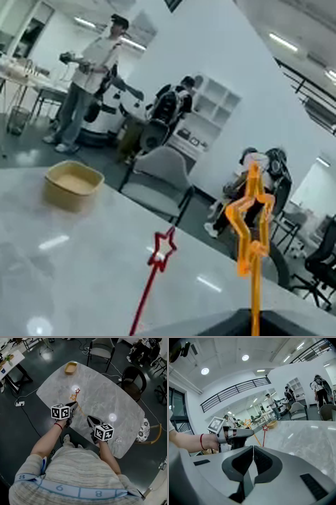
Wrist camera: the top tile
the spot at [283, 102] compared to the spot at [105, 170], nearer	the spot at [105, 170]
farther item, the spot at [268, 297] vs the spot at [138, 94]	the spot at [138, 94]
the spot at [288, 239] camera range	2.97 metres
